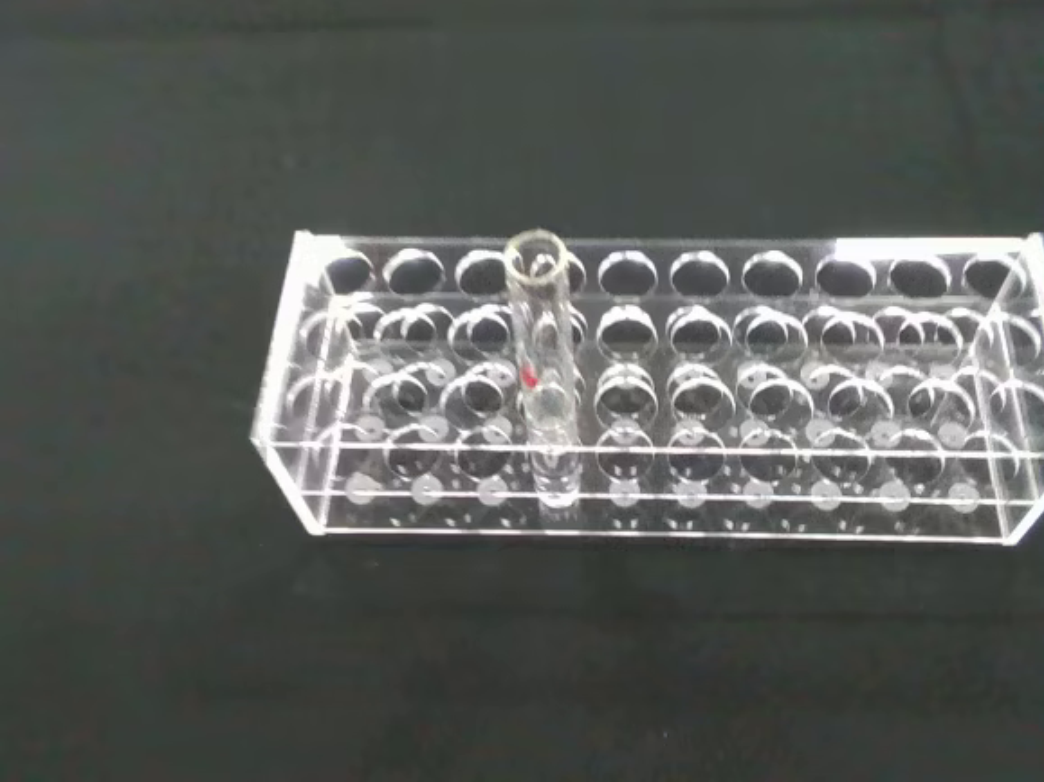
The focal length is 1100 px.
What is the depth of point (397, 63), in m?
0.521
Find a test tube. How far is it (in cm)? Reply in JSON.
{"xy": [534, 254], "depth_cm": 27.7}
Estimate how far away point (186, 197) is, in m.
0.480
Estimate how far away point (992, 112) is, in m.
0.497
